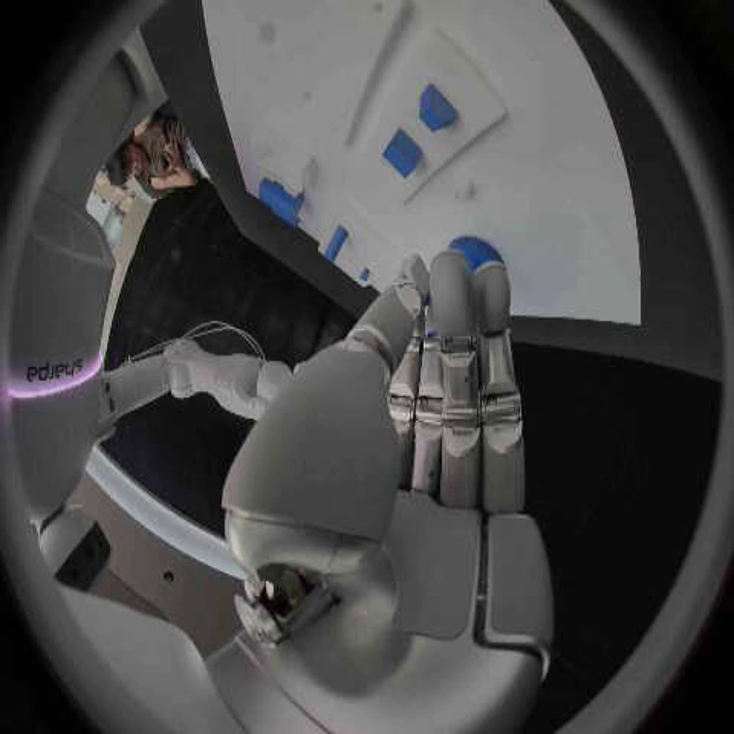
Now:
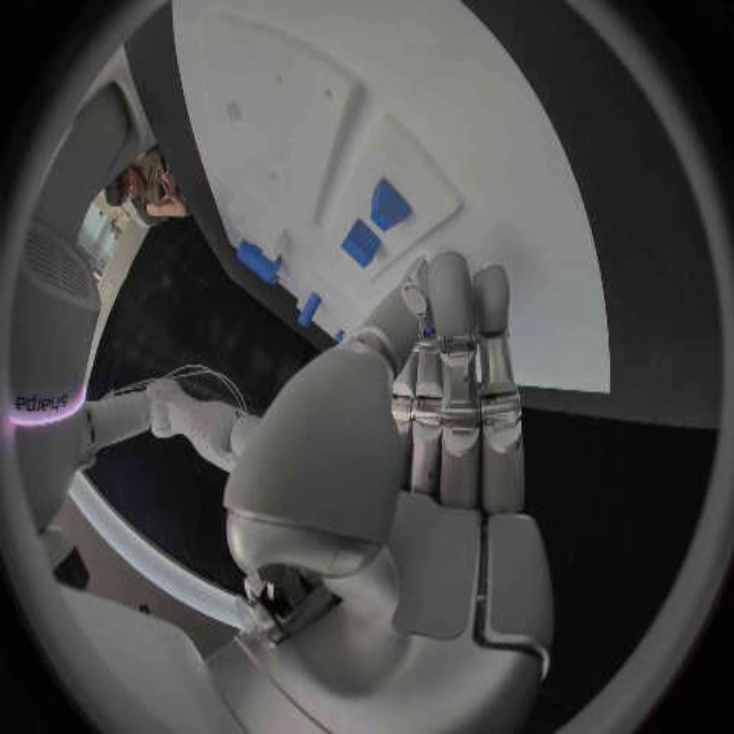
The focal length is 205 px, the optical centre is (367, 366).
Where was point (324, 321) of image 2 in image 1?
[350, 260]
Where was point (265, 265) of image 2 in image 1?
[286, 202]
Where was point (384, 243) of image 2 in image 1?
[425, 155]
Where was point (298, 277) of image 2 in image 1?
[324, 211]
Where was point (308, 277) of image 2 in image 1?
[335, 208]
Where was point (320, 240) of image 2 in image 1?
[352, 163]
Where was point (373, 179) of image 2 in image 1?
[420, 86]
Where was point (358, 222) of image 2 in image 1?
[399, 132]
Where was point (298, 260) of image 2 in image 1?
[325, 191]
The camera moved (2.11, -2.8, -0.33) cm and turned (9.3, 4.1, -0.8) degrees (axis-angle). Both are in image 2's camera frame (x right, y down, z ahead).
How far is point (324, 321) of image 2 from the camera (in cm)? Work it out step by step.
In image 1: (350, 260)
Lens distortion: too large to triangulate
Depth by eye: about 35.4 cm
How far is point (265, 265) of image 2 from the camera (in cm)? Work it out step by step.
In image 1: (286, 202)
Lens distortion: too large to triangulate
Depth by eye: about 24.9 cm
